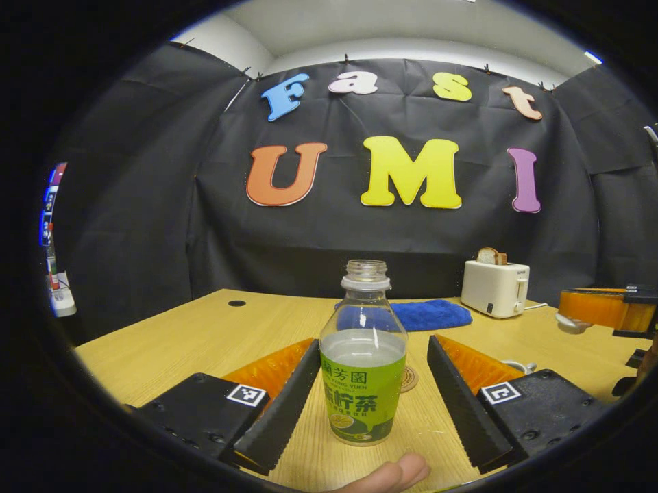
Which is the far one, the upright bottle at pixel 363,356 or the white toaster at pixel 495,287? white toaster
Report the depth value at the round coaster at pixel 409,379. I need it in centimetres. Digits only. 23.4
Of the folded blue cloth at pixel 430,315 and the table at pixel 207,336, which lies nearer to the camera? table
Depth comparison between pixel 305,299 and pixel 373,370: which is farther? pixel 305,299
